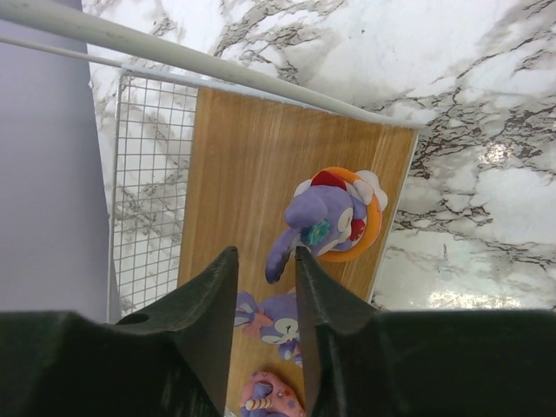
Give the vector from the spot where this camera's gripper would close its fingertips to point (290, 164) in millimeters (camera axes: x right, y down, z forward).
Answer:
(14, -53, 101)

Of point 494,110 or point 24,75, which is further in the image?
point 24,75

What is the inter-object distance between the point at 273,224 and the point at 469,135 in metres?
0.146

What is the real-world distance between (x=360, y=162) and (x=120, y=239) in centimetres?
33.6

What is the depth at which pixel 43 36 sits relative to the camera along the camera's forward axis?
417 mm

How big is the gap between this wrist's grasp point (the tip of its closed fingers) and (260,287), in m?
0.143

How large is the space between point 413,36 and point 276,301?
184 millimetres

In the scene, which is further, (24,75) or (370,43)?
(24,75)

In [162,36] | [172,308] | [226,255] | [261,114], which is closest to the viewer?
[172,308]

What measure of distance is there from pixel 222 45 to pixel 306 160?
135 mm

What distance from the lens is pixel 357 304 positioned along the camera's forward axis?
0.276 feet

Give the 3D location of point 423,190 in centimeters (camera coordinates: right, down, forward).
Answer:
(8.9, -1.2, 21.1)

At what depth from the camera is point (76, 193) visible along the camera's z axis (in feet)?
1.468

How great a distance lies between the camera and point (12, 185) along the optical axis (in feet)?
1.291

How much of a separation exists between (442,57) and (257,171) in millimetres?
146

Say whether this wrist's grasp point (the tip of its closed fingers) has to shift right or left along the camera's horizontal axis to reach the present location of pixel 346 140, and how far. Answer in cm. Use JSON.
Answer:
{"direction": "right", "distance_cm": 4.9}

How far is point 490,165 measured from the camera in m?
0.188

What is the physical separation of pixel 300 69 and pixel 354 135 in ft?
0.237

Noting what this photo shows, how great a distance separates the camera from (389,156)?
207mm

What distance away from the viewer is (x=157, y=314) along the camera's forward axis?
78mm

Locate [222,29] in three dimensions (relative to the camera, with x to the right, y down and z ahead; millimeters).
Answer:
(-49, -154, 289)

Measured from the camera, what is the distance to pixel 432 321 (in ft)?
0.110

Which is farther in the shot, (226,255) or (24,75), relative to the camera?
(24,75)

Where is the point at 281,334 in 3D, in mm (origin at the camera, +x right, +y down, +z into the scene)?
(1, 79, 219)

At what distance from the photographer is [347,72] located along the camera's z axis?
0.752 ft

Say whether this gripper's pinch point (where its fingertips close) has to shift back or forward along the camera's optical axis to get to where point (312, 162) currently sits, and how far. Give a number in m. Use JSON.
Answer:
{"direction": "forward", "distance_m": 0.091}

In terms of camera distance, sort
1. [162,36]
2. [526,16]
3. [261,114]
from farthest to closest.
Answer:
[162,36] > [261,114] > [526,16]
